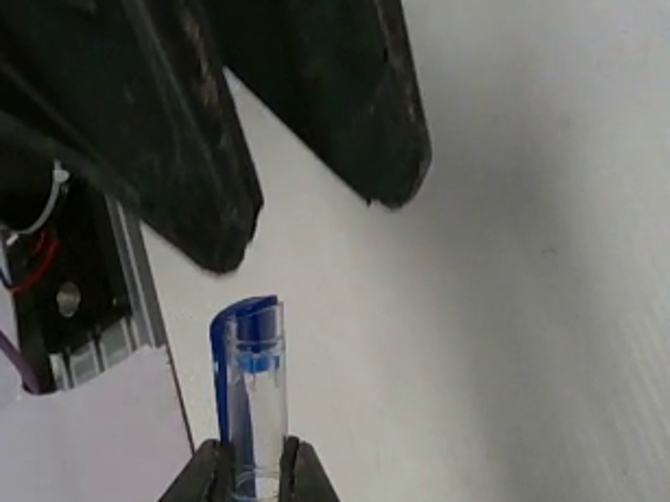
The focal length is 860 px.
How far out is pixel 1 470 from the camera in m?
0.52

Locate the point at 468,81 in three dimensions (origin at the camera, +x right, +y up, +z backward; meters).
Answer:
(0.053, 0.066, -0.355)

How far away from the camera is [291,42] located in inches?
5.78

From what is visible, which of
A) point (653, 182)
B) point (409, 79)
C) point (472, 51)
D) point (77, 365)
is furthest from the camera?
point (77, 365)

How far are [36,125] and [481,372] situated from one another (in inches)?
9.23

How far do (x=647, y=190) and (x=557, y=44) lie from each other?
0.223ft

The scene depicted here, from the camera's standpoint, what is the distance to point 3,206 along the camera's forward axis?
0.47m

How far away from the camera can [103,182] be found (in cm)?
12.7

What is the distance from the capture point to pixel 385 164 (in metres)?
0.14

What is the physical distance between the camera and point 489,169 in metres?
0.34

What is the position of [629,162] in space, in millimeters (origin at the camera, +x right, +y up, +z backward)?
(103, 30, -310)

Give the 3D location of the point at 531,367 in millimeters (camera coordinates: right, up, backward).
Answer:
(73, -44, -319)

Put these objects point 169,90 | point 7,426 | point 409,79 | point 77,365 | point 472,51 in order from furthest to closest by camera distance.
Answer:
1. point 7,426
2. point 77,365
3. point 472,51
4. point 409,79
5. point 169,90

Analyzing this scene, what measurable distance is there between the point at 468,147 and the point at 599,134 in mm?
53

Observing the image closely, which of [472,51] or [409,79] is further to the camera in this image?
[472,51]

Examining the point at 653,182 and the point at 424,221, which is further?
the point at 424,221

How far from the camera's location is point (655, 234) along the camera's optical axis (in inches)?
11.82

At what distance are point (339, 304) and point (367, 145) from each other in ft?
0.79

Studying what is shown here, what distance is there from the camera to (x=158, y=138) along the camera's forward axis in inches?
4.55

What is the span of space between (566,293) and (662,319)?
3.6cm

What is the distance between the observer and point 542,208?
327 mm

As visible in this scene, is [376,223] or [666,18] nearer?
[666,18]

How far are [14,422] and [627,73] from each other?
0.40 m
